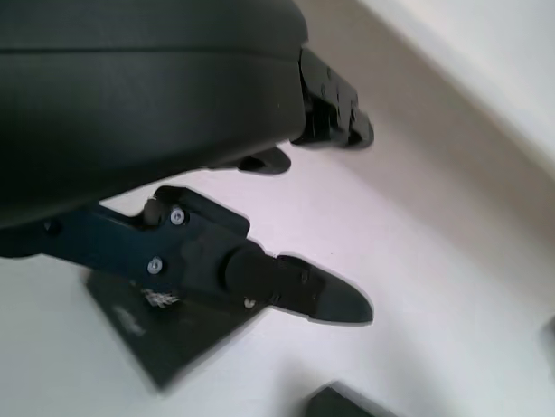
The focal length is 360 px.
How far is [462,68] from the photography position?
14.01 inches

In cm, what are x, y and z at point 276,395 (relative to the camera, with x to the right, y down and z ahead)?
(-0.1, 11.7, 22.1)

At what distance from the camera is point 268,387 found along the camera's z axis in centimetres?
22.2

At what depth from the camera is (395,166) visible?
0.416 m

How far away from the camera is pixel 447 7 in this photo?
342mm

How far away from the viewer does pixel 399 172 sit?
1.371 ft

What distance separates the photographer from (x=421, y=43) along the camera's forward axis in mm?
347

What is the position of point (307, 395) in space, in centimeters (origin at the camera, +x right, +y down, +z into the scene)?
(2.0, 12.3, 23.2)

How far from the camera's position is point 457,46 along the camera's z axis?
1.149 feet

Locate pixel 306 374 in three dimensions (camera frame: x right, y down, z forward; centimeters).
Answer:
(2.0, 11.3, 24.1)

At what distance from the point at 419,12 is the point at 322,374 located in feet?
1.102

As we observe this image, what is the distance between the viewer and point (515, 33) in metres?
0.350

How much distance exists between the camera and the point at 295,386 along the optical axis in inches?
9.09
